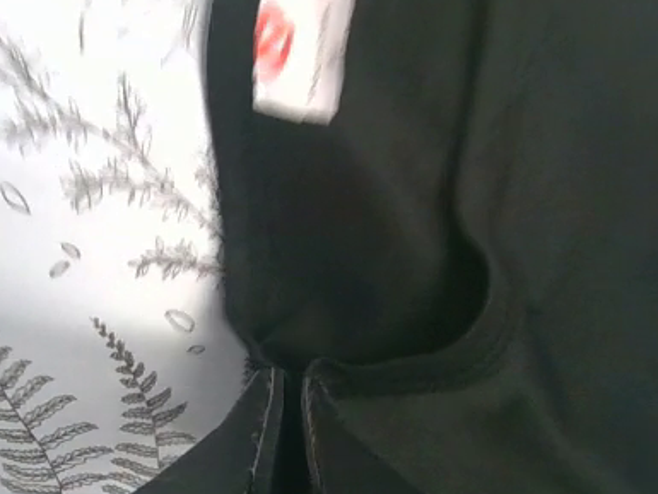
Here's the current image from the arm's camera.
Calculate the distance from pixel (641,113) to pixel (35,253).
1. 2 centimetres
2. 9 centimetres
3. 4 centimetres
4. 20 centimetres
4
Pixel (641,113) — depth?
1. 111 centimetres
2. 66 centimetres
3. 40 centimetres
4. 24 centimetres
4
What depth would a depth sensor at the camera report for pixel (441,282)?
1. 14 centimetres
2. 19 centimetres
2
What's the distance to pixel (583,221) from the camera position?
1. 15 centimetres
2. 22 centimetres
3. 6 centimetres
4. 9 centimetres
2
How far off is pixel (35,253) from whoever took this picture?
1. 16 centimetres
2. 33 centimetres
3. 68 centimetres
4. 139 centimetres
1
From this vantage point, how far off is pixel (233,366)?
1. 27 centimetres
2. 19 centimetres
2
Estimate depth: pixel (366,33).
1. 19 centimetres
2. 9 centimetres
1
